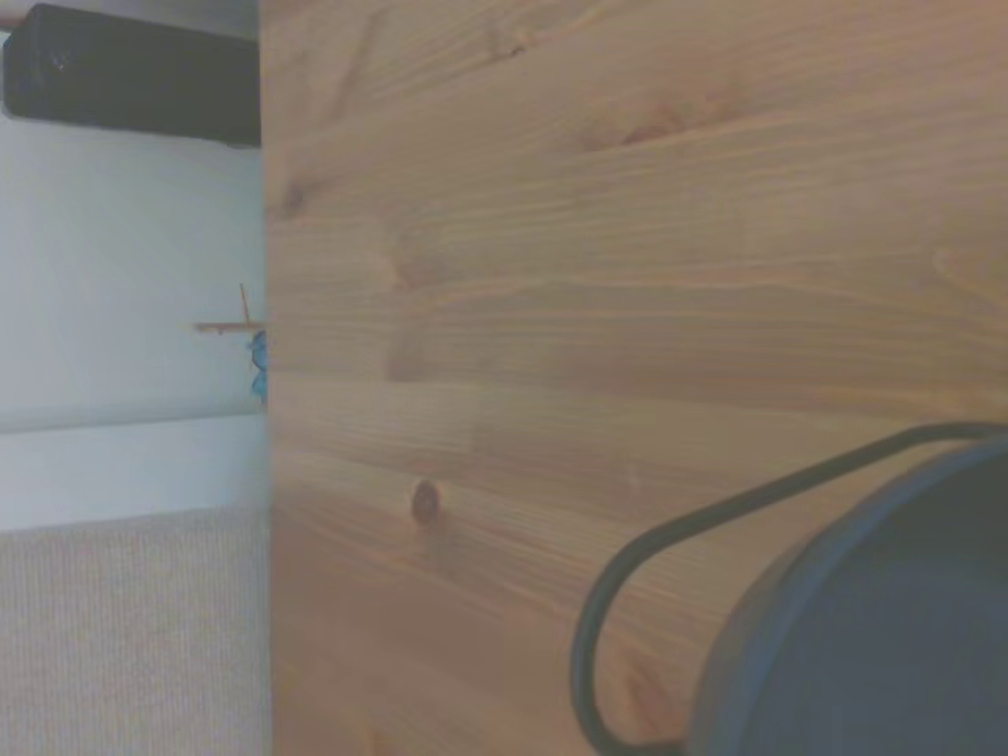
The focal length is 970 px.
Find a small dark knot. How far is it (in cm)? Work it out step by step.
Position in the image: (422, 501)
Edge pixels: (425, 481), (425, 523)
Apparent size = 523 - 481 = 42 px
Physical size: about 2.1 cm
Distance from the camera = focal length * physical size / apparent size = 970 * 2.1 / 42 = 48.5 cm
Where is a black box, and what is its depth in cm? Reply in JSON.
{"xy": [134, 76], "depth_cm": 165.7}
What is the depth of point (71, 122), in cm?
166.1
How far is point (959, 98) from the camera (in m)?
0.258
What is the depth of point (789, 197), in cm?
30.0
